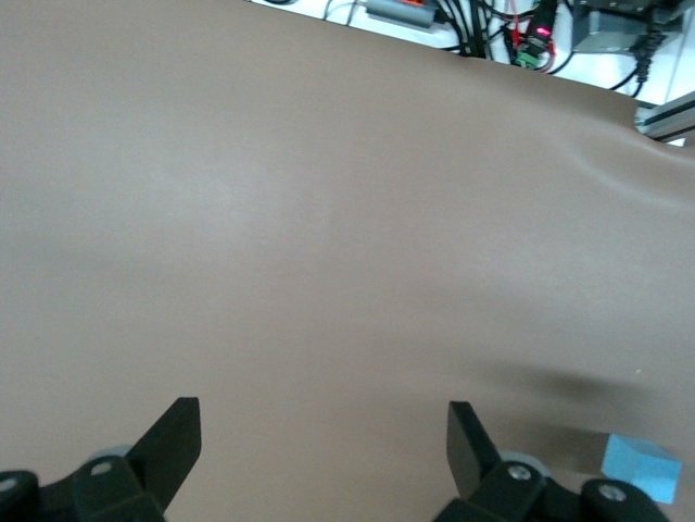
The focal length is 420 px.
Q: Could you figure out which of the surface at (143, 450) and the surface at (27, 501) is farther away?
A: surface at (143, 450)
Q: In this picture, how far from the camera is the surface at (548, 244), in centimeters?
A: 60.0
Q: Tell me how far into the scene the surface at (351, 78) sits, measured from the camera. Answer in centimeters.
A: 59.1
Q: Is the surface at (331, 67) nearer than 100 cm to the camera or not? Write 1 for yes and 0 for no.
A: 1
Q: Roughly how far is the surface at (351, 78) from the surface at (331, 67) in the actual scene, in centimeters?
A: 3.2
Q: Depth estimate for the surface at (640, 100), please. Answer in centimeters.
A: 57.6
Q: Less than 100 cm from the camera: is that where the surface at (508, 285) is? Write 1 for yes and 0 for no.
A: 1
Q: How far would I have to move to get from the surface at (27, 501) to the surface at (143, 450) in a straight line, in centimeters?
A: 2.6
